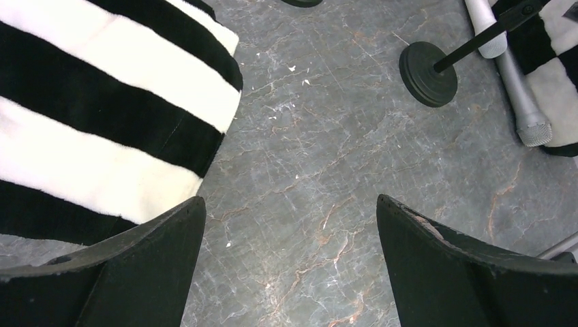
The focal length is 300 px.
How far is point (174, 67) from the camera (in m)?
0.276
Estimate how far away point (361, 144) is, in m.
0.390
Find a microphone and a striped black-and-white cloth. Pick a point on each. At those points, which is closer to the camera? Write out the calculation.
Microphone: at (532, 122), depth ≈ 51.2 cm
Striped black-and-white cloth: at (121, 80), depth ≈ 25.7 cm
Compare the depths: 25.7 < 51.2
Closer: striped black-and-white cloth
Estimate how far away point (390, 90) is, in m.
0.437
